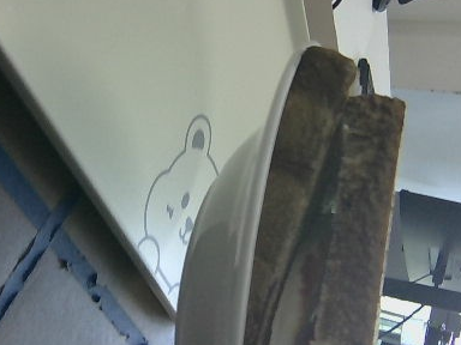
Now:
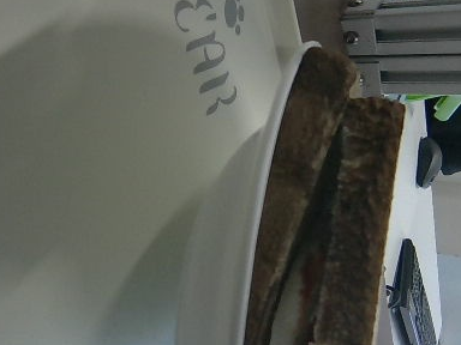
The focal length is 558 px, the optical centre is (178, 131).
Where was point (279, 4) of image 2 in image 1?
out of view
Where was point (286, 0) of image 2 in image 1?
out of view
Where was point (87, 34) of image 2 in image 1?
out of view
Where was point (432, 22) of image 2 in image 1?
out of view
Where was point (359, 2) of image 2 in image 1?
out of view
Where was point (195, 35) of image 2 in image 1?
out of view
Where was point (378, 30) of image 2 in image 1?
out of view
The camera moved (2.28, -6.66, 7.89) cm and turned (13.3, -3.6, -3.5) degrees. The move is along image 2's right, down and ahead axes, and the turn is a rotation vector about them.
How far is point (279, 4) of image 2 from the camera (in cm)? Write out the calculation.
Match in image 1: out of view, so can't triangulate
Estimated depth ≈ 28.9 cm
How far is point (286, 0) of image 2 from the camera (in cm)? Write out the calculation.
Match in image 1: out of view, so can't triangulate
Estimated depth ≈ 28.8 cm
